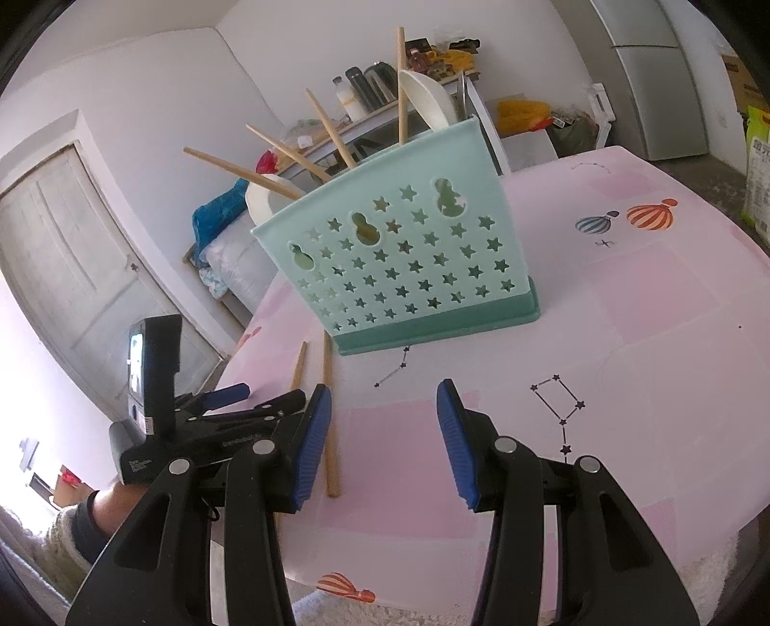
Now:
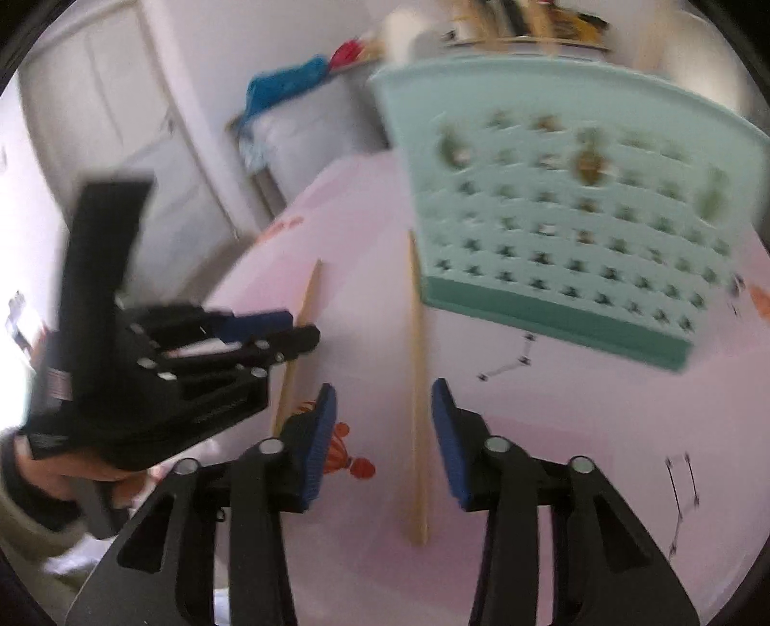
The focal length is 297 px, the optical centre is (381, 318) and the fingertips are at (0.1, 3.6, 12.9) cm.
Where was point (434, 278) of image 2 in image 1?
[336, 336]
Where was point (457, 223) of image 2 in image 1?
[327, 298]
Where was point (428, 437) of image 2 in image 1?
[335, 430]
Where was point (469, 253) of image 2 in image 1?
[344, 312]
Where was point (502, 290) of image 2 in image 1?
[374, 326]
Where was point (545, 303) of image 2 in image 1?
[401, 322]
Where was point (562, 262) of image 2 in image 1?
[393, 292]
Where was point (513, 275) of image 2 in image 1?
[373, 314]
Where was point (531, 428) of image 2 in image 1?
[409, 403]
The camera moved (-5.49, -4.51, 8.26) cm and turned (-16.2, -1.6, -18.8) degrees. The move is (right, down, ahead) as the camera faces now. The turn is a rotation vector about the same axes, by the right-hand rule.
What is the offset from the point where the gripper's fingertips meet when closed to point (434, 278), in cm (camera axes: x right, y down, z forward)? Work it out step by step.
Same point in image 1: (336, 336)
Lens distortion: small
Without the rotation = (336, 336) rotated by (16.2, 1.6, 18.8) degrees = (354, 238)
Shift in x = 354 - 434 = -80 px
Pixels from centre = 354 - 381 = -27 px
Depth = (focal length * move right - pixels from centre * move ahead) / shift = (297 * (-5.49) - (-27) * 8.26) / (-80) = (-1630.53 - (-223.02)) / (-80) = -1407.51 / (-80) = 17.6 cm
Right of the camera = (x - centre x) * depth / focal length = (434 - 381) * 17.6 / 297 = 3.1 cm
Down from the camera = (y - centre y) * depth / focal length = (278 - 318) * 17.6 / 297 = -2.4 cm
From the fingertips = (right, down, depth) - fingertips = (3.1, -2.4, 17.6) - (0.1, 3.6, 12.9) = (3.0, -6.0, 4.7) cm
Between the fingers? no
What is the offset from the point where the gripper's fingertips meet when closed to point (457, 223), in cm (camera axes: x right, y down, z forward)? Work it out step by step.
Same point in image 1: (327, 298)
Lens distortion: small
Without the rotation = (327, 298) rotated by (16.2, 1.6, 18.8) degrees = (356, 195)
Shift in x = 356 - 457 = -101 px
Pixels from centre = 356 - 381 = -25 px
Depth = (focal length * move right - pixels from centre * move ahead) / shift = (297 * (-5.49) - (-25) * 8.26) / (-101) = (-1630.53 - (-206.5)) / (-101) = -1424.03 / (-101) = 14.1 cm
Right of the camera: about 3.8 cm
Down from the camera: about -4.8 cm
From the fingertips = (right, down, depth) - fingertips = (3.8, -4.8, 14.1) - (0.1, 3.6, 12.9) = (3.7, -8.4, 1.2) cm
Between the fingers? no
